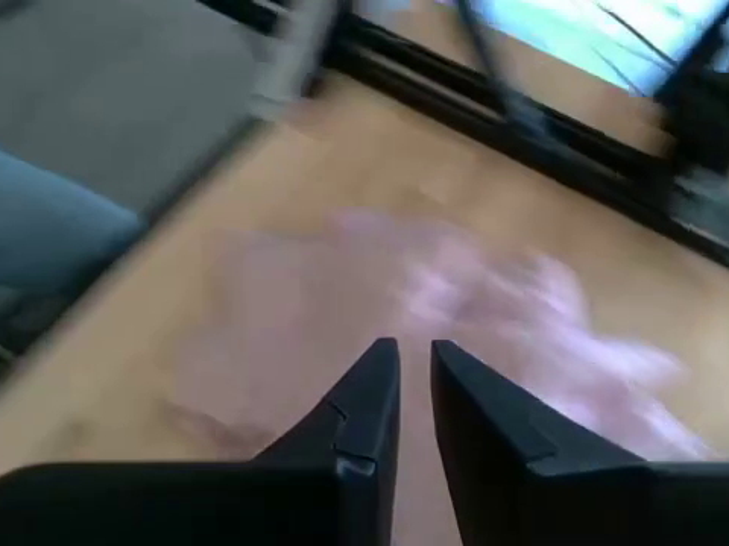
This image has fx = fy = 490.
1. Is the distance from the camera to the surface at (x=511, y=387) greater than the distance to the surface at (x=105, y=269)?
no
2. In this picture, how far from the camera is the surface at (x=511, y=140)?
approximately 0.509 m
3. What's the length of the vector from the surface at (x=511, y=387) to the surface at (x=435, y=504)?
approximately 0.304 m
